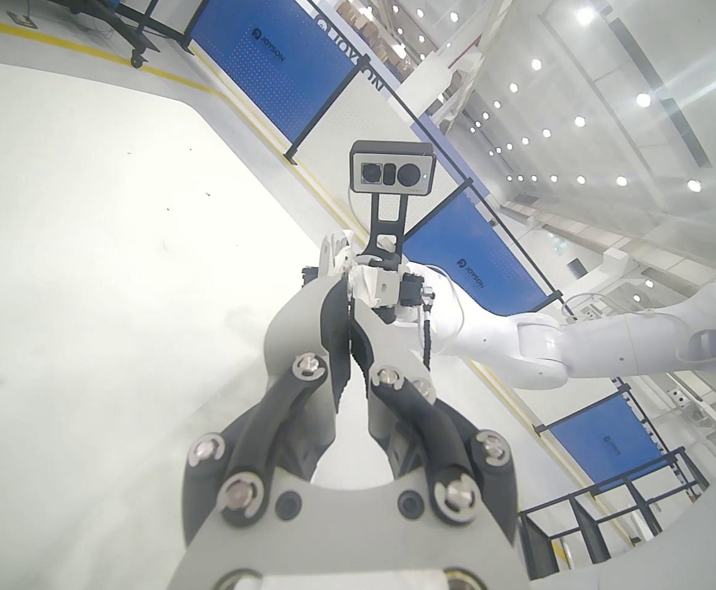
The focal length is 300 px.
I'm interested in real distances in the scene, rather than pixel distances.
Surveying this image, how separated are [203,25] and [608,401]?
586.6cm

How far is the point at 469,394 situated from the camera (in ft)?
9.07

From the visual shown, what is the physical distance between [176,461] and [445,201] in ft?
9.70

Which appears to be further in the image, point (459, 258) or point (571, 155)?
point (571, 155)

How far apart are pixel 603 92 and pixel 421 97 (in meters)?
2.67

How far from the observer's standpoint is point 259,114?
289.1 centimetres

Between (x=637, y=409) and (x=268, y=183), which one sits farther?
(x=637, y=409)

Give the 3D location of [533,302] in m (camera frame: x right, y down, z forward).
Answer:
(1.825, 0.082, 3.023)

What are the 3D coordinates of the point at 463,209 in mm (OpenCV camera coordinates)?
(1005, -822, 2819)

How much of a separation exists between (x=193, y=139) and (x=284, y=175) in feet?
7.66

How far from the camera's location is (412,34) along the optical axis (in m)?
5.29

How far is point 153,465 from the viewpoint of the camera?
0.21 m

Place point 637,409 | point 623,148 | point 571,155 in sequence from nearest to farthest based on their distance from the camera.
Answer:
point 637,409 < point 623,148 < point 571,155

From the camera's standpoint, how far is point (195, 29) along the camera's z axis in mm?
2661

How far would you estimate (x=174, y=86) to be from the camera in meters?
2.11

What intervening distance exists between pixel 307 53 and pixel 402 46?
3.94 meters

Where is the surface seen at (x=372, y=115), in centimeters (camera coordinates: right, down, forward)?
(12.8, -162.3, 266.8)

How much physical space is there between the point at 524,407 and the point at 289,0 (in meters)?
5.00

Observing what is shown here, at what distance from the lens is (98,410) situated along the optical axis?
20.0 centimetres

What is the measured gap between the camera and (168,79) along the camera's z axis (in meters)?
2.10

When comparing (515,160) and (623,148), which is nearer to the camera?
(623,148)

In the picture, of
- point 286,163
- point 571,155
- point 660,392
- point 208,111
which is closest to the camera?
point 208,111

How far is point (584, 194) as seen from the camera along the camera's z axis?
6075 mm
